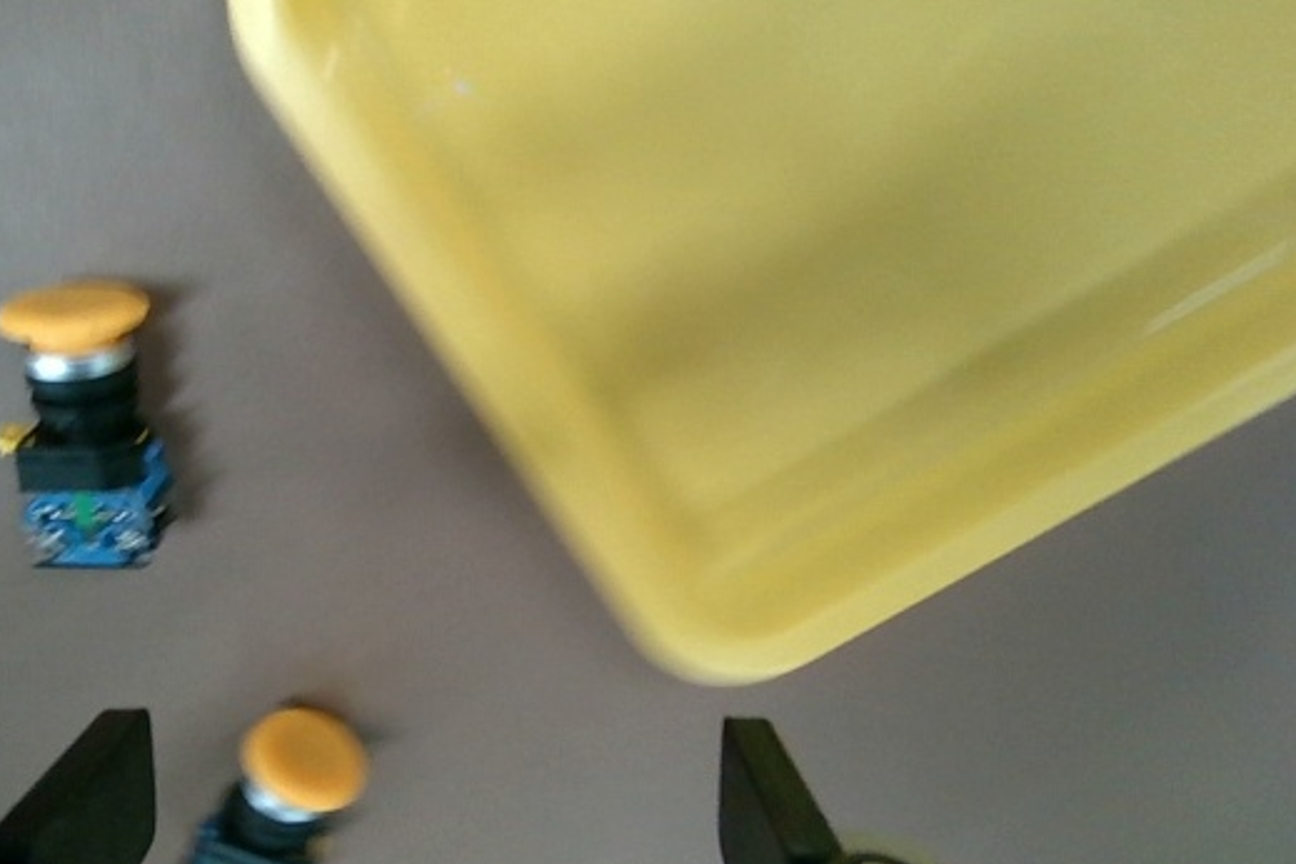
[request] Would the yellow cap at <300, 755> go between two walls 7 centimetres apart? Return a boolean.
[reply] True
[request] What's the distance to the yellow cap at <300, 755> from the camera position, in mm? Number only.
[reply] 315
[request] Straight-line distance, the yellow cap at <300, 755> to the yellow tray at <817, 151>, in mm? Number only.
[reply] 249
